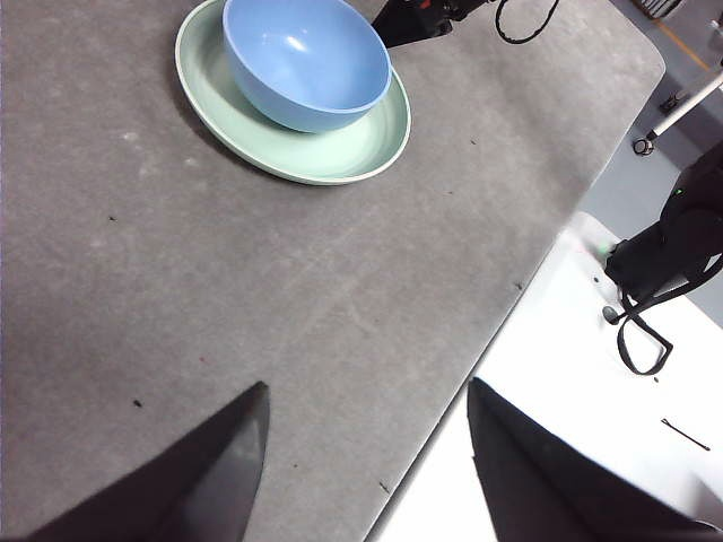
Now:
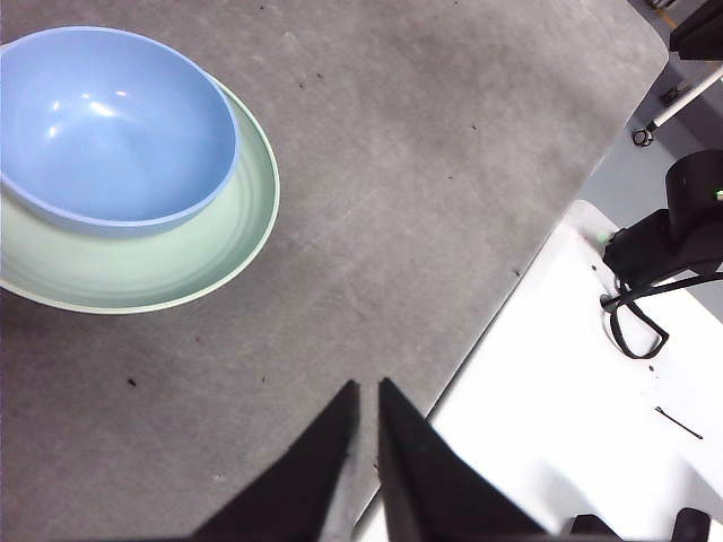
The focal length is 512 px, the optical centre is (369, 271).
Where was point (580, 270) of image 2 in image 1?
[582, 282]
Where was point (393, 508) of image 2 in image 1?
on the gripper
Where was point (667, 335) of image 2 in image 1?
[671, 346]
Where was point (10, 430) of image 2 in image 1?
[18, 454]
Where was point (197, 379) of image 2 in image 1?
[201, 399]
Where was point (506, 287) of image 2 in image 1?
[508, 301]
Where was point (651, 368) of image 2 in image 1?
[656, 380]
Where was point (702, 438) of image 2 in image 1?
[709, 449]
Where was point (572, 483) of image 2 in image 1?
hidden
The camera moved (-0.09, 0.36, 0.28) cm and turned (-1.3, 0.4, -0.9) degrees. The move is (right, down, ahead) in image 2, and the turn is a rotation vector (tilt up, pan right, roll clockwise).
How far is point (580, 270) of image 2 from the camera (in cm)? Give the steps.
In image 1: (582, 282)
Lens distortion: small
Corrected for the turn = (582, 282) rotated by (1.3, -0.4, 0.9) degrees = (578, 274)
Parallax in y = 274 − 270 = 4 px, too small to triangulate
Depth by eye ≈ 49.9 cm
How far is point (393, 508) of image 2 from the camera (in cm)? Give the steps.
In image 1: it moves with the camera, so can't triangulate
Depth by eye ≈ 9.9 cm
